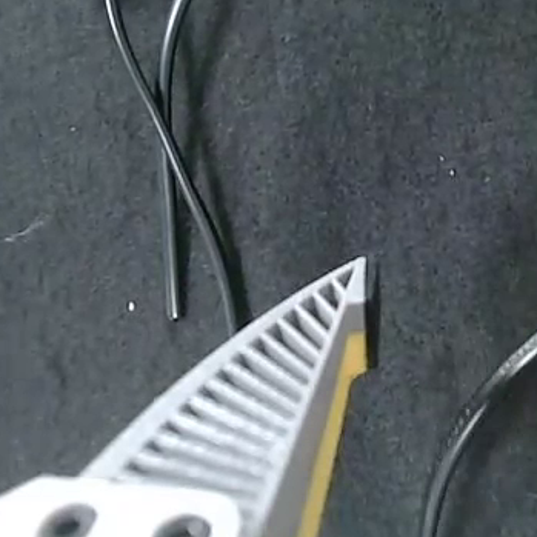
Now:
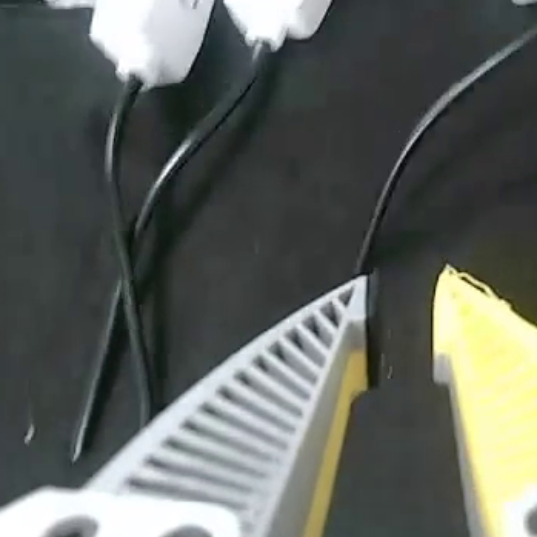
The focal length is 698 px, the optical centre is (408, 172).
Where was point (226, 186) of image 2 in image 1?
[241, 18]
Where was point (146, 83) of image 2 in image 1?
out of view
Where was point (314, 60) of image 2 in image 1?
out of view
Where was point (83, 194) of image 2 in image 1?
[108, 66]
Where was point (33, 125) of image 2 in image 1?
[41, 9]
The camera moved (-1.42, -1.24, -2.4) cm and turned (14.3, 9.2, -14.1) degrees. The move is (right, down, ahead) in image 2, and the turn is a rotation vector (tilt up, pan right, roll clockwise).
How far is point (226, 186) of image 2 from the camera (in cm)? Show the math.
Match in image 1: (241, 18)
Lens distortion: small
Corrected for the turn = (241, 18) rotated by (-14.3, -9.2, 14.1) degrees = (147, 140)
Shift in x = 147 − 226 = -79 px
Pixels from centre = 147 − 408 = -261 px
Depth = (focal length × move right − pixels from centre × move ahead) / shift = (698 × (-1.42) − (-261) × (-2.4)) / (-79) = (-991.16 − 626.4) / (-79) = -1617.56 / (-79) = 20.5 cm
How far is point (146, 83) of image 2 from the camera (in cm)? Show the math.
Match in image 1: out of view, so can't triangulate
Depth ≈ 21.1 cm
